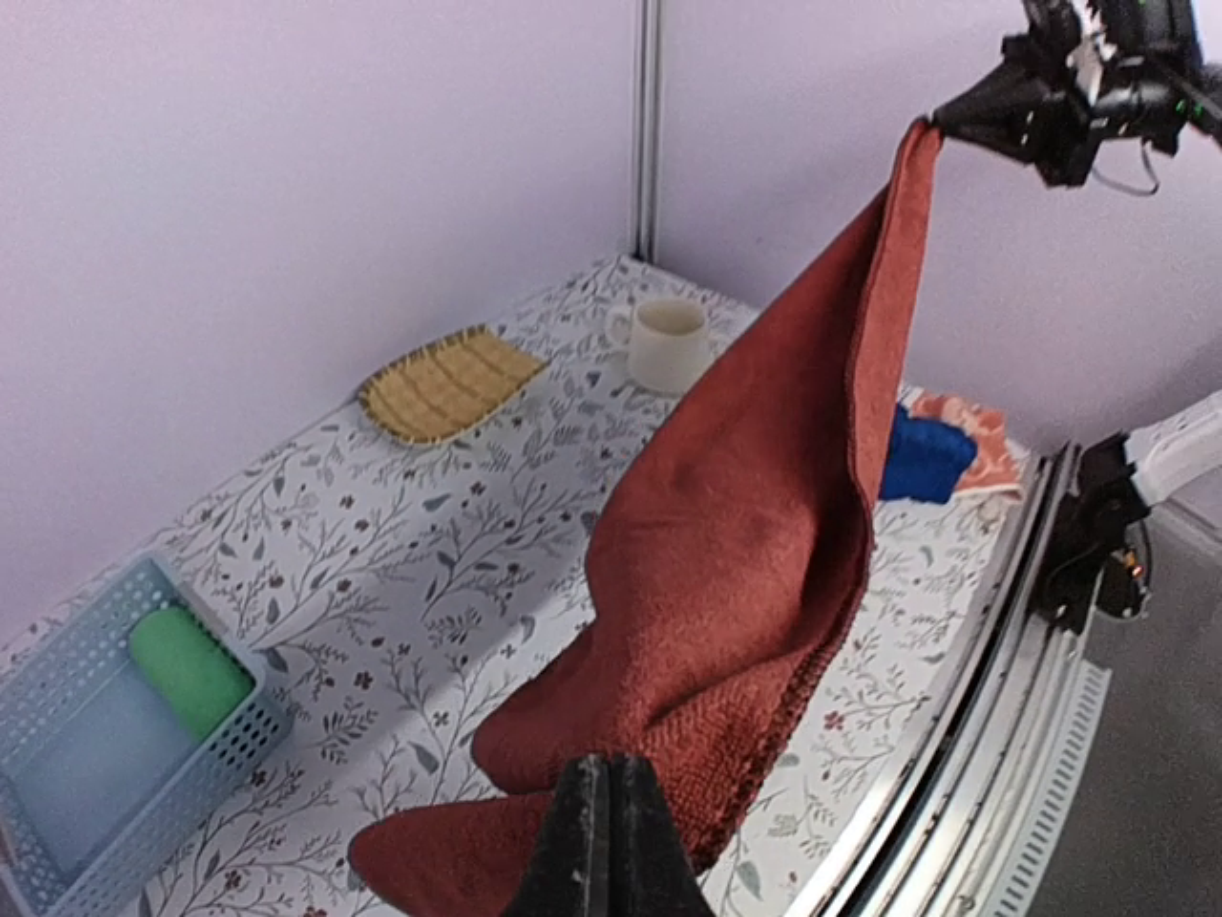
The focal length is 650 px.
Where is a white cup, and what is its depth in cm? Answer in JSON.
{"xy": [680, 358], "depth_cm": 73.5}
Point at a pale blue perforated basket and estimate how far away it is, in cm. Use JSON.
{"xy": [107, 784], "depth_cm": 40.1}
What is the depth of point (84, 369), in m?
0.477
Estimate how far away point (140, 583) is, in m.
0.489
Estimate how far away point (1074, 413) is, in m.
0.701
